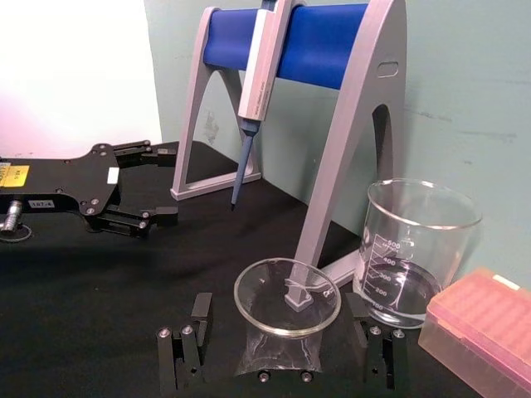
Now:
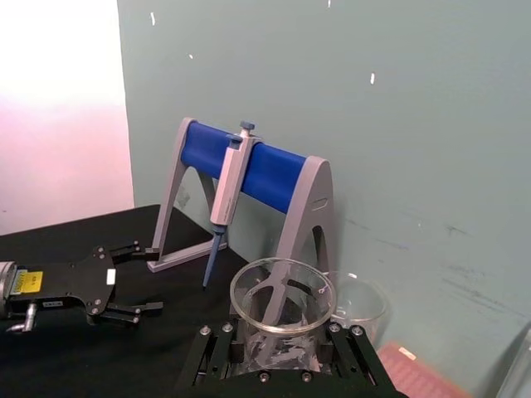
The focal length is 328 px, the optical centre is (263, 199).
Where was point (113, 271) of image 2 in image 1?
[115, 170]
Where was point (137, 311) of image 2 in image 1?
[144, 215]
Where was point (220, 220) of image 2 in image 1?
[250, 113]
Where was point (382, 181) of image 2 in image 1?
[479, 41]
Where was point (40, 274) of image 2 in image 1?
[25, 168]
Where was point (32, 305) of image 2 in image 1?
[15, 203]
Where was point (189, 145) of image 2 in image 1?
[213, 40]
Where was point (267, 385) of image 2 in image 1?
on the gripper
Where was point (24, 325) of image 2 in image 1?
[4, 224]
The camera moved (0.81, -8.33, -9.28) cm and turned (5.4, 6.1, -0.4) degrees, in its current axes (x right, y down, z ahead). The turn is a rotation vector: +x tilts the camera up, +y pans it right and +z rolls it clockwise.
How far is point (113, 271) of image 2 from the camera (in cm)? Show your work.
Same point in image 1: (115, 170)
Lens distortion: small
Without the rotation = (115, 170) rotated by (-5.4, -6.1, 0.4) degrees = (72, 199)
Disparity in y = 199 - 271 = -72 px
Pixels from centre = 199 - 199 = 0 px
Depth = (focal length * move down - pixels from centre * move ahead) / disparity = (328 * (-8.33) - 0 * (-9.28)) / (-72) = (-2732.24 - 0) / (-72) = -2732.24 / (-72) = 37.9 cm
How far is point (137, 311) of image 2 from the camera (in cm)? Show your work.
Same point in image 1: (144, 215)
Lens distortion: small
Without the rotation = (144, 215) rotated by (-5.4, -6.1, 0.4) degrees = (101, 247)
Disparity in y = 247 - 311 = -64 px
Pixels from centre = 247 - 199 = 48 px
Depth = (focal length * move down - pixels from centre * move ahead) / disparity = (328 * (-8.33) - 48 * (-9.28)) / (-64) = (-2732.24 - (-445.44)) / (-64) = -2286.8 / (-64) = 35.7 cm
